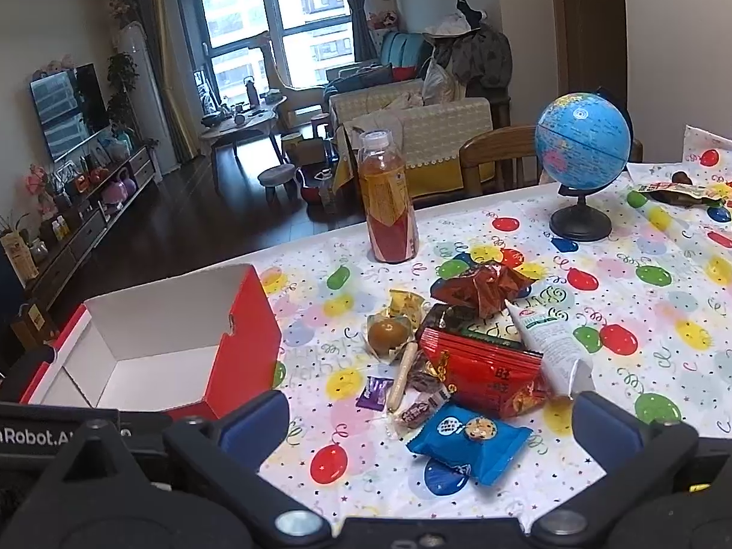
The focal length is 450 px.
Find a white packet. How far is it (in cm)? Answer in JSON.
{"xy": [567, 370], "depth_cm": 37.2}
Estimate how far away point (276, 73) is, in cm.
423.9
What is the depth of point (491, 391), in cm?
36.6
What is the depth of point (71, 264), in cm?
223.2
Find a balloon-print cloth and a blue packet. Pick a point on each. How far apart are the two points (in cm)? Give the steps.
Balloon-print cloth: at (694, 324), depth ~ 45.9 cm
Blue packet: at (473, 443), depth ~ 35.2 cm
Difference across the image ~ 28.5 cm
Depth difference = 45.9 - 35.2 = 10.7 cm
Total distance = sqrt(difference across the image**2 + depth difference**2) = sqrt(28.5**2 + 10.7**2) = 30.4 cm
